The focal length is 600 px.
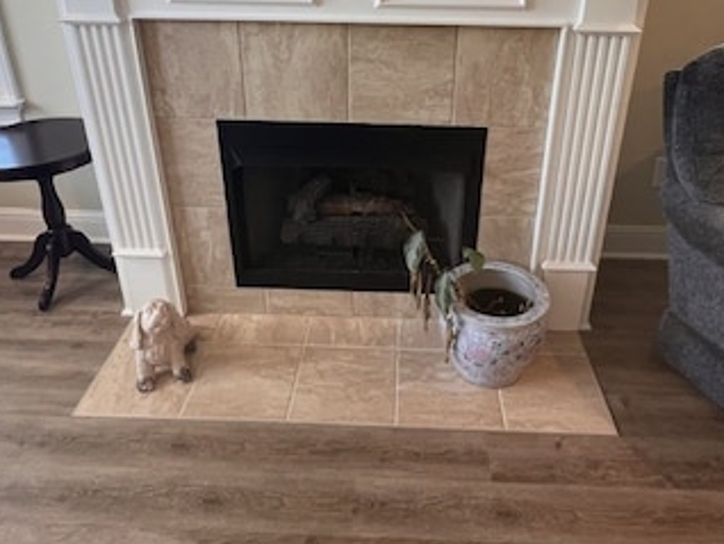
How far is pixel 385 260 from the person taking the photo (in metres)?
2.19

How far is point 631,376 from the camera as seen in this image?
1.99m

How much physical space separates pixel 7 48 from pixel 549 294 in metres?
2.16

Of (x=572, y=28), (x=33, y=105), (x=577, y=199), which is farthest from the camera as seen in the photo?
(x=33, y=105)

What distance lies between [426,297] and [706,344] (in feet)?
2.78

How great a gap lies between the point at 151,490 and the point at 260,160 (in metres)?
0.96

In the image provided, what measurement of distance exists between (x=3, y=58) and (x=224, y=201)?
1.06 metres

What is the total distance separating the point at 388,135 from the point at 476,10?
47 centimetres

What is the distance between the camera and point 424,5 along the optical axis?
1.58 meters

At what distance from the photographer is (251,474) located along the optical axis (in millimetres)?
1745

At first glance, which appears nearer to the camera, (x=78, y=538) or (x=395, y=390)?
(x=78, y=538)

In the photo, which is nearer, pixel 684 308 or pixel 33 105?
pixel 684 308

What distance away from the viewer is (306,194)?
211 cm

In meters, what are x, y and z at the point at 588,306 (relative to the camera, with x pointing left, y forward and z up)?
(-0.80, 2.14, -0.10)

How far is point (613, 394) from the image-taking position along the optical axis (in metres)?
1.93

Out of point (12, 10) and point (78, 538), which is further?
point (12, 10)

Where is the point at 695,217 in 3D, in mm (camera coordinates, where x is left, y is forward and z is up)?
(-932, 1641, 161)

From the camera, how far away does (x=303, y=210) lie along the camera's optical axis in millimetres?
2119

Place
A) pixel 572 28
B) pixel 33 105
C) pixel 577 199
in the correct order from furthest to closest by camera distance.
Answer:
pixel 33 105 → pixel 577 199 → pixel 572 28

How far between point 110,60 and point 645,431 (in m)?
1.89

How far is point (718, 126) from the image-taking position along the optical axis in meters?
1.56

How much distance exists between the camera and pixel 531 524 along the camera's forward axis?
63.2 inches

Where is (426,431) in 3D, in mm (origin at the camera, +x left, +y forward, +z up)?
(-193, 1840, -434)
